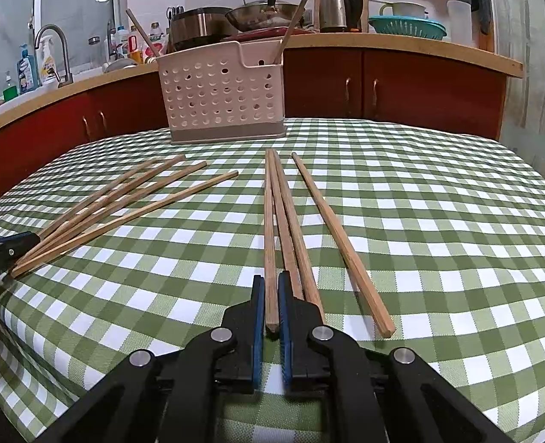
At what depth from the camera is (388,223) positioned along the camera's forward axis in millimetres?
175

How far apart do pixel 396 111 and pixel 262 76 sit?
1.359 ft

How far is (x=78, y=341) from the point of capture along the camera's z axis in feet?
0.336

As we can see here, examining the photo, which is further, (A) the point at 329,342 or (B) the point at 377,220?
(B) the point at 377,220

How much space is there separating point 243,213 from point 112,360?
0.454 ft

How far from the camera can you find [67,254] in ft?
0.552

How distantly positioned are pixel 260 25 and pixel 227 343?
105.7 centimetres

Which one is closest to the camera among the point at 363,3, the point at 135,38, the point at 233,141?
the point at 233,141

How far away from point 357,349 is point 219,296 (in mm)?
85

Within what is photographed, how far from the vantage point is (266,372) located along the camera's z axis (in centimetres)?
9.6

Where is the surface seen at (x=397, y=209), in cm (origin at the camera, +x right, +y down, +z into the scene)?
(9.8, -0.9, 19.0)

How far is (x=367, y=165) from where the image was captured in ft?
0.863

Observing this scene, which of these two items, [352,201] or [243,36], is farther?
[243,36]

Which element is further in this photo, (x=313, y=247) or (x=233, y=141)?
(x=233, y=141)

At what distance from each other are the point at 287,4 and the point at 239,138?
76.3 cm

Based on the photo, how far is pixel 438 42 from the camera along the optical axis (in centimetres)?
39.4

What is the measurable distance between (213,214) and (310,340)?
145 millimetres

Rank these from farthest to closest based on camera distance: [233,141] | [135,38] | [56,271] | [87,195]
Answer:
[135,38], [233,141], [87,195], [56,271]

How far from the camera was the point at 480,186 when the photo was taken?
8.50 inches

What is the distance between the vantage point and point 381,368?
6.5 centimetres

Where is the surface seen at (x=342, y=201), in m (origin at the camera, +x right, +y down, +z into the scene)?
(0.056, -0.016, 0.205)

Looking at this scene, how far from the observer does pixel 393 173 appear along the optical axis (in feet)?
0.795

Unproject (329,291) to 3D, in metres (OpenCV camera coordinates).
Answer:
(0.029, 0.036, 0.130)
